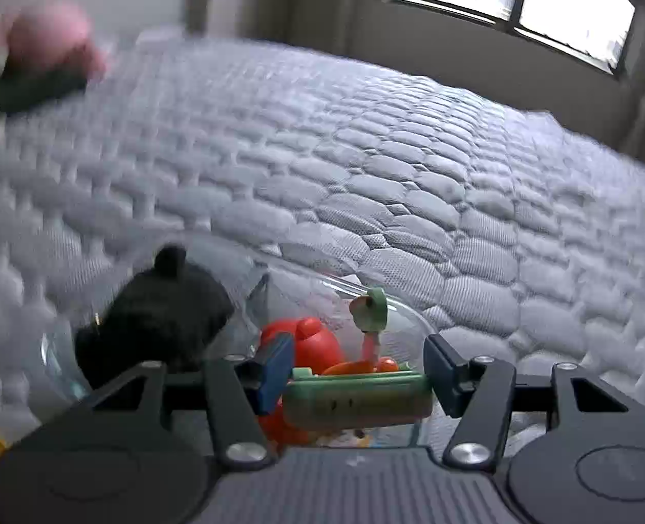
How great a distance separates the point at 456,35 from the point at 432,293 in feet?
6.073

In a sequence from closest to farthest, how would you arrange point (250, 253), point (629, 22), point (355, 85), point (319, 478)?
point (319, 478), point (250, 253), point (355, 85), point (629, 22)

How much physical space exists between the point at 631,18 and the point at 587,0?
0.246 m

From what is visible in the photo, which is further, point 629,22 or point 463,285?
point 629,22

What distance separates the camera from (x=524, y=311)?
0.264 metres

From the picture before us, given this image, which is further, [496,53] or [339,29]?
[339,29]

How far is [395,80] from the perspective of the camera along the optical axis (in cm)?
70.8

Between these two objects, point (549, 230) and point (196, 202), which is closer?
point (549, 230)

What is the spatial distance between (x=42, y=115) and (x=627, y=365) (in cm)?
117.6

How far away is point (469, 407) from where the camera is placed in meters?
0.070

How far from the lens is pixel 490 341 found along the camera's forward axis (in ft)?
0.826

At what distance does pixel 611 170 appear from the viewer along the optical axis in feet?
1.291

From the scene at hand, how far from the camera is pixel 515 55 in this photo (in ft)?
5.046

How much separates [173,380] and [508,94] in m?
2.081

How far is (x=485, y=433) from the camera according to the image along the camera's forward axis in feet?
0.195

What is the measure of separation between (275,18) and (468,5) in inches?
41.68

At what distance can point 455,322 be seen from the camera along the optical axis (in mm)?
270

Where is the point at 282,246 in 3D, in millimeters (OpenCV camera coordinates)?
(-38, -14, 358)

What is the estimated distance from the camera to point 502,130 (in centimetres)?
49.2

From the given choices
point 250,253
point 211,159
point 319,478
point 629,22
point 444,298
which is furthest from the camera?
point 629,22

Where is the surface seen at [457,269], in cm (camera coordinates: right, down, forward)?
(11.4, 0.7, 30.9)

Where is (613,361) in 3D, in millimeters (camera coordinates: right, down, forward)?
(212, 76, 214)

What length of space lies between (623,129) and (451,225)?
197.0cm
